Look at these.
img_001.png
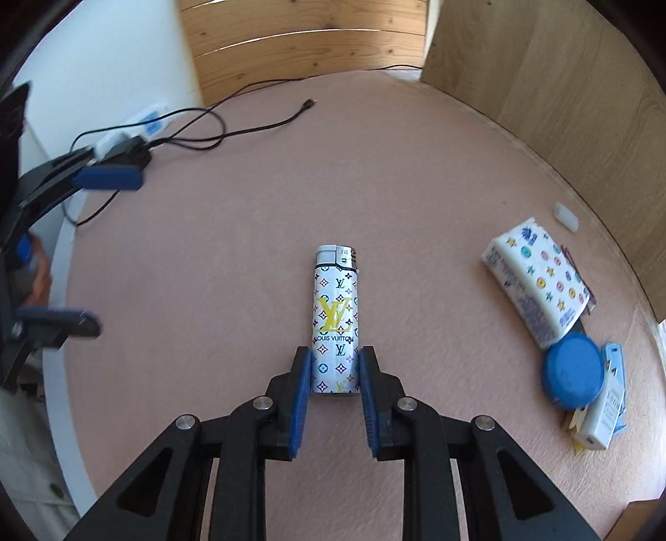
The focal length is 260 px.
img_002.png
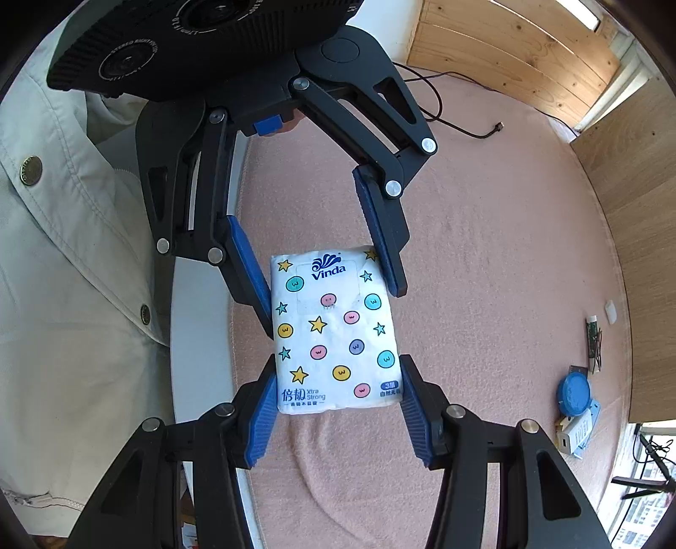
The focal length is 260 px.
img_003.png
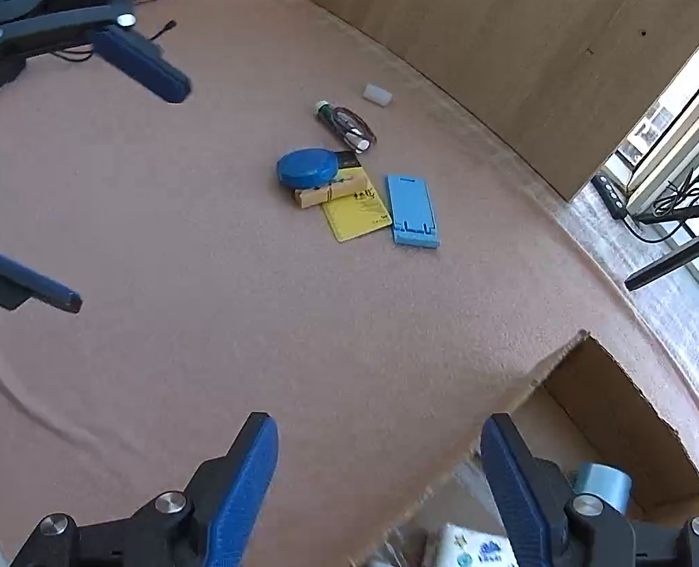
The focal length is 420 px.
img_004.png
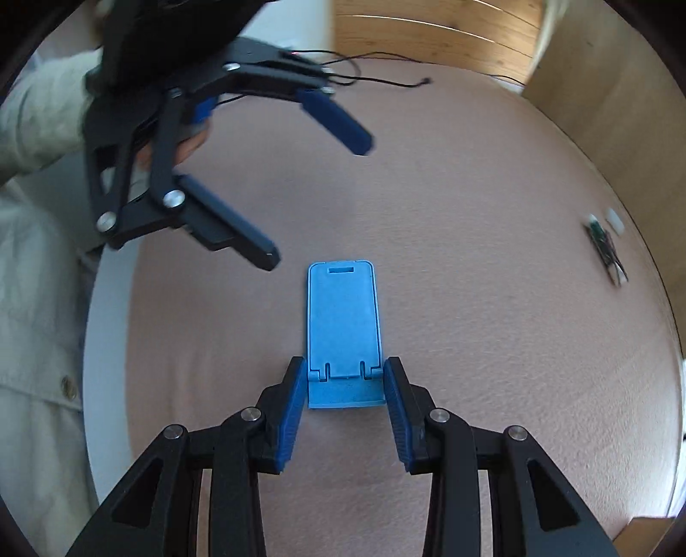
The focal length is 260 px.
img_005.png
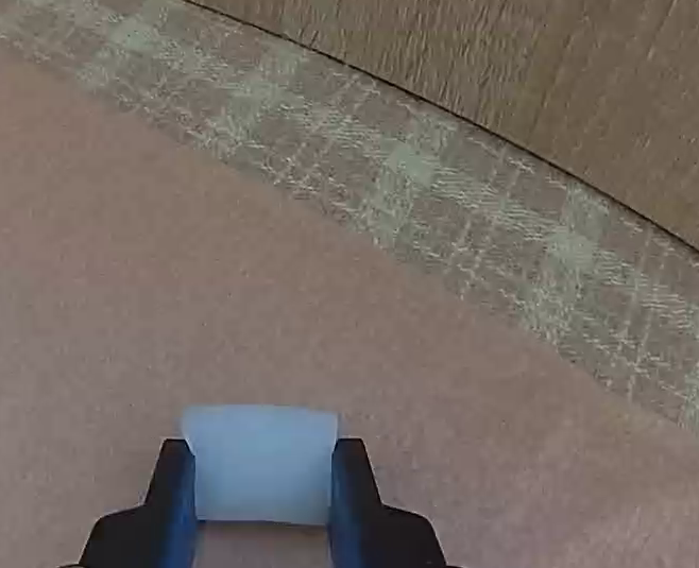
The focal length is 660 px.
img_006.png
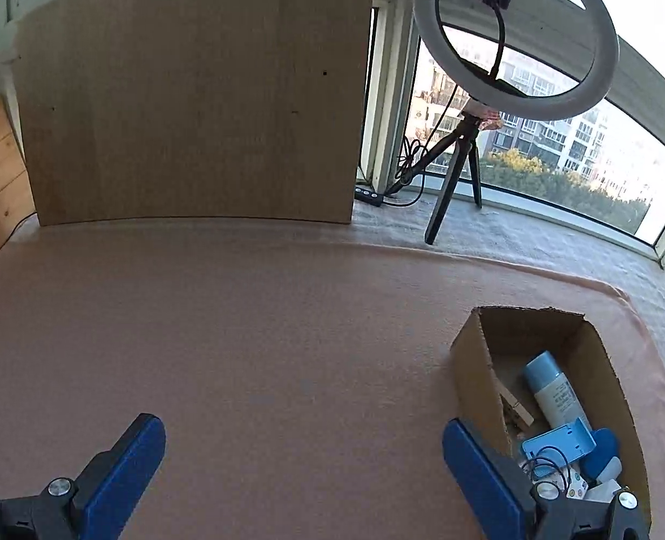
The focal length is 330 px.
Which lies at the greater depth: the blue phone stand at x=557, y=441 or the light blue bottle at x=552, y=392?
light blue bottle
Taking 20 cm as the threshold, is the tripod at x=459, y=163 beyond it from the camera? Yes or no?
Yes
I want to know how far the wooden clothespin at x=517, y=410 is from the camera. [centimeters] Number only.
25.6
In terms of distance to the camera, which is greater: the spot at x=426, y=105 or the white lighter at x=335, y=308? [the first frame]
spot at x=426, y=105
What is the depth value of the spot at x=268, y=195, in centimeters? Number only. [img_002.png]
22.6
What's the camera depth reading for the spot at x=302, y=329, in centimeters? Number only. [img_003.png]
27.3
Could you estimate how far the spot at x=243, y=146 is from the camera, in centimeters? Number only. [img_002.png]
24.0
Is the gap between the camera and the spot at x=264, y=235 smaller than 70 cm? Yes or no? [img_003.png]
Yes
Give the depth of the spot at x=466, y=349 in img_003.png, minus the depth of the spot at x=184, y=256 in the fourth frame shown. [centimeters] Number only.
12.2
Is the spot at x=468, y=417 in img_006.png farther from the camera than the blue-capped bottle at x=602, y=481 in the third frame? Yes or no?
Yes
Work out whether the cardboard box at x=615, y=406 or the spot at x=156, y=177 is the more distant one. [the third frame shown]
spot at x=156, y=177
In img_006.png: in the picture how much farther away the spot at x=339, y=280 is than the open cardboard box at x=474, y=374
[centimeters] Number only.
12.3
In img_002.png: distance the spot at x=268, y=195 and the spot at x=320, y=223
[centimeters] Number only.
5.8
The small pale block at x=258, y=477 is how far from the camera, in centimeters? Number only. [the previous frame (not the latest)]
11.9
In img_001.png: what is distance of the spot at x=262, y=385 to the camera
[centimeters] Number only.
12.5
